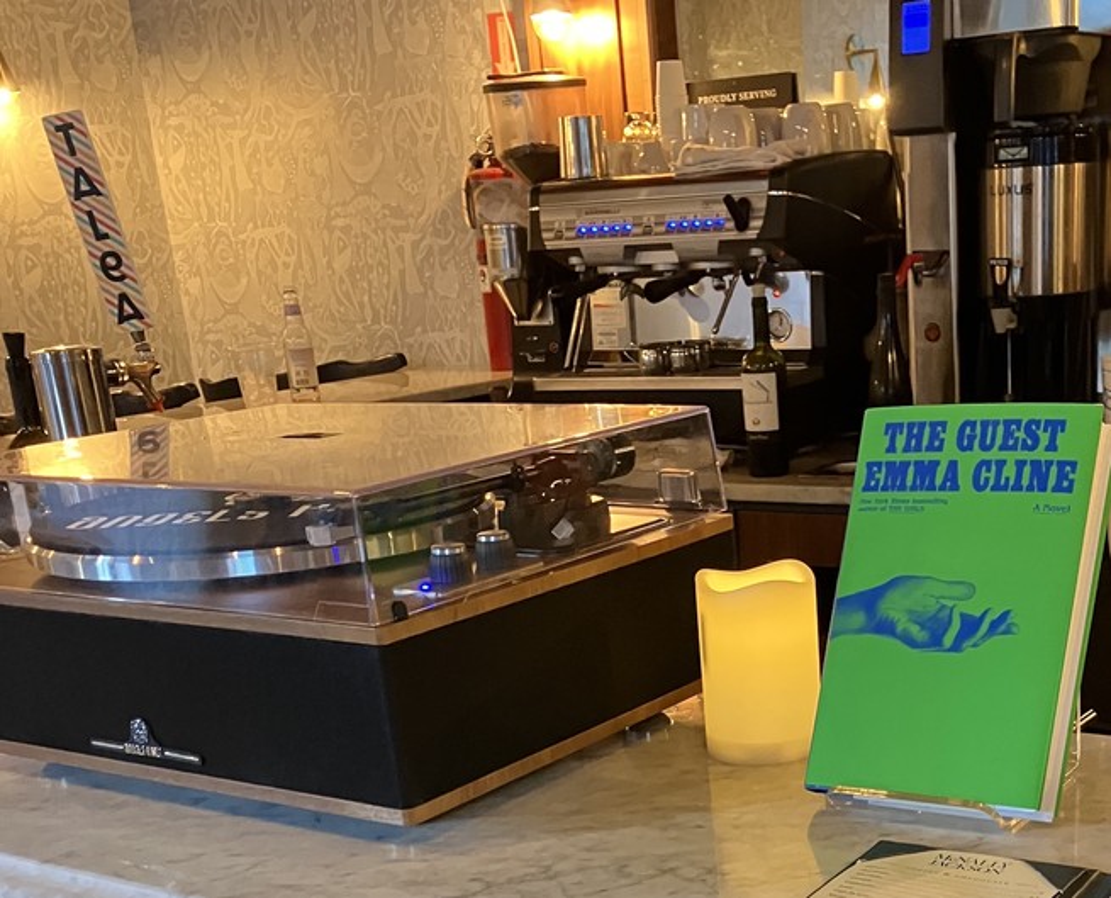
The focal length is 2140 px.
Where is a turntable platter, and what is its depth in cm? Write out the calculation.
Pixel: (223, 532)
Edges: (29, 535), (491, 521)
Size in pixels = √((491 − 29)² + (535 − 521)²) = 462 px
Real size ≈ 31.0 cm
Depth = focal length × real size / size in pixels = 2140 × 31.0 / 462 = 143.6 cm
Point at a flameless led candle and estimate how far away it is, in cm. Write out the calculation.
Pixel: (759, 661)
Edges: (759, 567), (759, 763)
Size in pixels = 763 − 567 = 196 px
Real size ≈ 13.0 cm
Depth = focal length × real size / size in pixels = 2140 × 13.0 / 196 = 141.9 cm
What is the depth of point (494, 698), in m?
1.392
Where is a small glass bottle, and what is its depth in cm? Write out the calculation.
Pixel: (764, 394)
Edges: (759, 282), (767, 476)
Size in pixels = √((767 − 759)² + (476 − 282)²) = 194 px
Real size ≈ 25.2 cm
Depth = focal length × real size / size in pixels = 2140 × 25.2 / 194 = 278.0 cm
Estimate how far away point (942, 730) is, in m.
1.314
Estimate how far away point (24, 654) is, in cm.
152.0
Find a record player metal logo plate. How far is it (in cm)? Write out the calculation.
Pixel: (145, 746)
Edges: (90, 739), (202, 761)
Size in pixels = √((202 − 90)² + (761 − 739)²) = 114 px
Real size ≈ 7.8 cm
Depth = focal length × real size / size in pixels = 2140 × 7.8 / 114 = 146.4 cm
